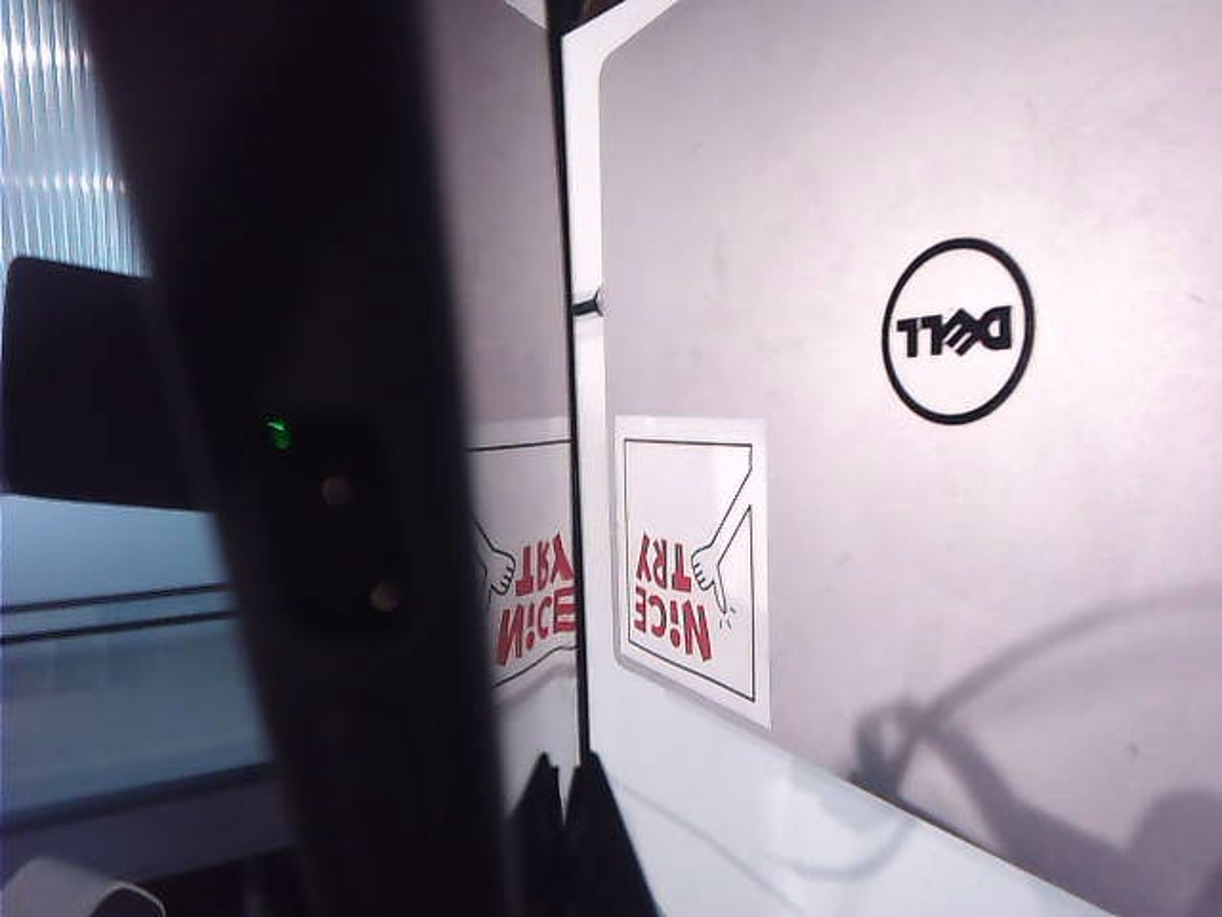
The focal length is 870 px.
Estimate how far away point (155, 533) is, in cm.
314.5
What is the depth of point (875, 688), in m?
0.215
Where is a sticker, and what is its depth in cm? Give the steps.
Position in the image: (690, 476)
Edges: (690, 418), (693, 689)
Apparent size = √((693 − 690)² + (689 − 418)²) = 271 px
Real size ≈ 9.0 cm
Depth = focal length × real size / apparent size = 870 × 9.0 / 271 = 28.9 cm
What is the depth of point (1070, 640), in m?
0.169
